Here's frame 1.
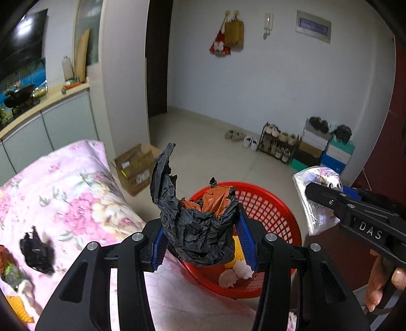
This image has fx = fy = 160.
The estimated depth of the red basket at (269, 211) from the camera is 282mm.
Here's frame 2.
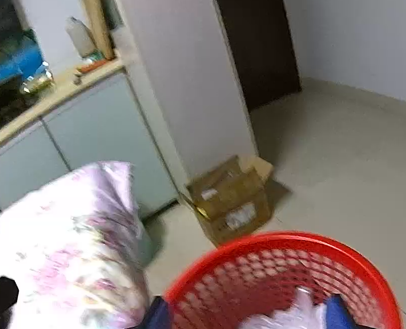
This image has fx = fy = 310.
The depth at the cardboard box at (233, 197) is 1124mm.
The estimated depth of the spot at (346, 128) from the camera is 1679mm.
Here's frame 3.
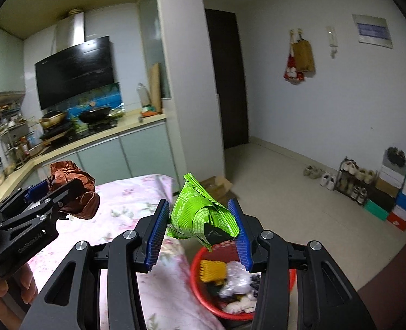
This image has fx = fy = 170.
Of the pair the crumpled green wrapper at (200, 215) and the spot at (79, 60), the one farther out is the spot at (79, 60).
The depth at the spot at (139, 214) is 418mm.
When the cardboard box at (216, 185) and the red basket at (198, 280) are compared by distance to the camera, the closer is the red basket.
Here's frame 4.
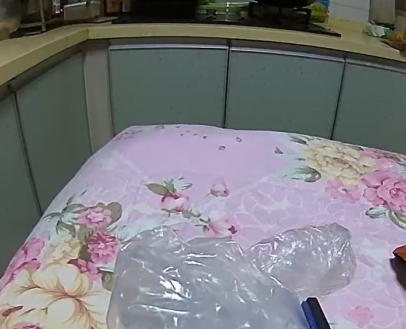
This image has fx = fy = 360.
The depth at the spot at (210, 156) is 405mm.
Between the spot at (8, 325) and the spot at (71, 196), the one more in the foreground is the spot at (8, 325).
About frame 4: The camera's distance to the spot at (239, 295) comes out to 91mm.
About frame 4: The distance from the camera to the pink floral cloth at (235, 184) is 365mm.
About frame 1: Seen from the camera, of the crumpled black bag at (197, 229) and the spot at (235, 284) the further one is the spot at (235, 284).
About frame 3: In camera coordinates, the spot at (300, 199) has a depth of 1284mm.
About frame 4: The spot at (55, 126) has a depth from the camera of 872mm.
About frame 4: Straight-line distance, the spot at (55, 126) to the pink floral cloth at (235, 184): 665mm.
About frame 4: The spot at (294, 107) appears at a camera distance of 1117mm.
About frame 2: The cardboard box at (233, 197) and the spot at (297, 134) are 851mm apart.
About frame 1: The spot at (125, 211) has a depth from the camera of 214mm.
